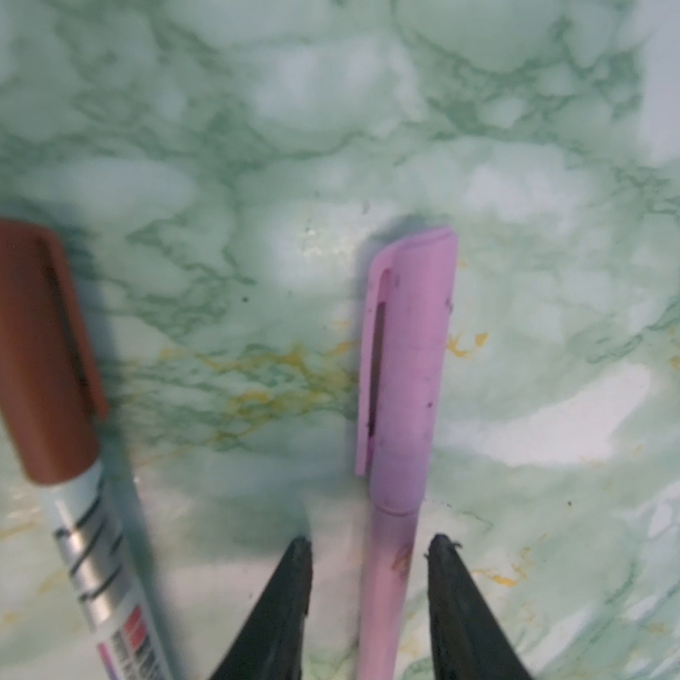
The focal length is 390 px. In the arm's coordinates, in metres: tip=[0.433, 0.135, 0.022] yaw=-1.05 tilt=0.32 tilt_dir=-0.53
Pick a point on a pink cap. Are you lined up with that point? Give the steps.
Pink cap: at (409, 360)
Spot straight below the gripper: (356, 536)
Error right in the image ≈ 0.008 m
Error up in the image ≈ 0.050 m
Image right, in the arm's axes = (cos(yaw), sin(yaw)) = (cos(-1.05), sin(-1.05)) = (0.498, -0.867)
Image up, in the arm's axes = (-sin(yaw), cos(yaw)) = (0.867, 0.498)
Move = error right * image right + error up * image up = 0.008 * (0.498, -0.867) + 0.050 * (0.867, 0.498) = (0.047, 0.018) m
Target = tip + move = (0.433, 0.135) + (0.047, 0.018) = (0.480, 0.153) m
Distance to move = sqrt(0.047^2 + 0.018^2) = 0.050 m
Lined up (within 0.02 m)? 0.050 >= 0.02, so no
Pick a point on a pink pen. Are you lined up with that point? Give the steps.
Pink pen: at (387, 601)
Spot straight below the gripper: (356, 536)
Error right in the image ≈ 0.000 m
Error up in the image ≈ 0.012 m (measured parallel to the ground, though from here the point appears below the landing spot)
Image right, in the arm's axes = (cos(yaw), sin(yaw)) = (cos(-1.05), sin(-1.05)) = (0.498, -0.867)
Image up, in the arm's axes = (-sin(yaw), cos(yaw)) = (0.867, 0.498)
Move = error right * image right + error up * image up = 0.000 * (0.498, -0.867) + 0.012 * (0.867, 0.498) = (0.010, 0.006) m
Target = tip + move = (0.433, 0.135) + (0.010, 0.006) = (0.443, 0.141) m
Distance to move = sqrt(0.010^2 + 0.006^2) = 0.012 m
Lined up (within 0.02 m)? 0.012 < 0.02, so yes
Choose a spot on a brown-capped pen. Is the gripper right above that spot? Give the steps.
Brown-capped pen: at (21, 341)
Spot straight below the gripper: (356, 536)
Error right in the image ≈ -0.053 m
Error up in the image ≈ 0.060 m
Image right, in the arm's axes = (cos(yaw), sin(yaw)) = (cos(-1.05), sin(-1.05)) = (0.498, -0.867)
Image up, in the arm's axes = (-sin(yaw), cos(yaw)) = (0.867, 0.498)
Move = error right * image right + error up * image up = -0.053 * (0.498, -0.867) + 0.060 * (0.867, 0.498) = (0.026, 0.076) m
Target = tip + move = (0.433, 0.135) + (0.026, 0.076) = (0.459, 0.211) m
Distance to move = sqrt(0.026^2 + 0.076^2) = 0.080 m
Lined up (within 0.02 m)? 0.080 >= 0.02, so no
